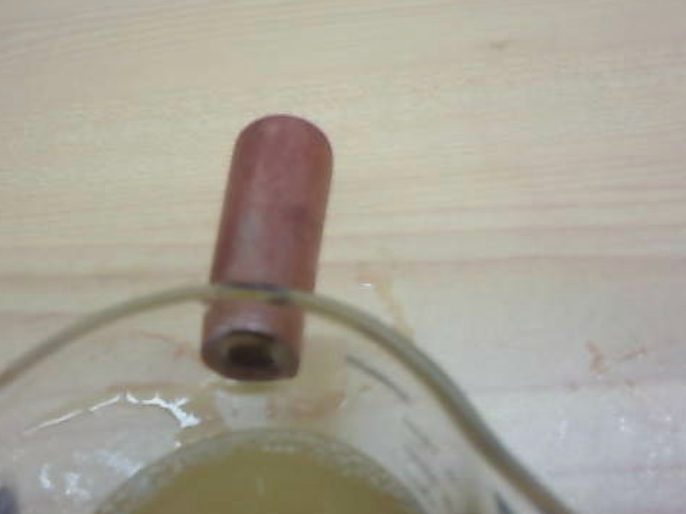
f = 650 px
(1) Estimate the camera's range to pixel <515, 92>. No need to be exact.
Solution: 194mm
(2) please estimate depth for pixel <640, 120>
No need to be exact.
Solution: 181mm
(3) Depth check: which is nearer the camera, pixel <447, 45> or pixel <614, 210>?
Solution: Pixel <614, 210>
